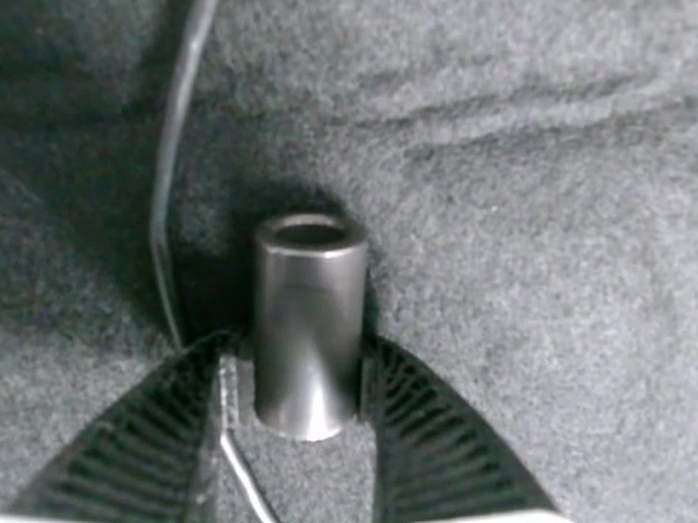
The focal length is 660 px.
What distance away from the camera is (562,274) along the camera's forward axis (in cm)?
15.4

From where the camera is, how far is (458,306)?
15.6 cm

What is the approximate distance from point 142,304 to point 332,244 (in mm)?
57

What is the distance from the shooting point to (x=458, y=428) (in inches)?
4.05

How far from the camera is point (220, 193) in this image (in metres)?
0.143

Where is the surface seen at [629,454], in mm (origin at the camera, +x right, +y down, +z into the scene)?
(70, 48, 174)

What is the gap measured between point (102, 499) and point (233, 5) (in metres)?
0.094

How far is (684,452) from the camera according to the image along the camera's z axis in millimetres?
174

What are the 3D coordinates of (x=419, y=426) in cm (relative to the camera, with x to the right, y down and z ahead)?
(1.1, 2.5, 10.4)

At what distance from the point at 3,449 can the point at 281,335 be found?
0.092 metres

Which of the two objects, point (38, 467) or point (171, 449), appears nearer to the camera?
point (171, 449)

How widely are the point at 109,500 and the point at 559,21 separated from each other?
11.9cm

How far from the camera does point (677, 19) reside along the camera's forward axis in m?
0.136

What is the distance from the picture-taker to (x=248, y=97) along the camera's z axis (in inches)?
5.35

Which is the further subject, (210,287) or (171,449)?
(210,287)

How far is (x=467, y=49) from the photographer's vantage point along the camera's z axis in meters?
0.136

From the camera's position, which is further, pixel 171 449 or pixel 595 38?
pixel 595 38

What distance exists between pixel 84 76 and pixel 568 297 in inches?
4.62

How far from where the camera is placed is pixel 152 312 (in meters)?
0.151

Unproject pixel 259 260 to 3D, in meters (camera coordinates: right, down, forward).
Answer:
(-0.016, 0.000, 0.120)

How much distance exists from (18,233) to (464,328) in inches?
4.12
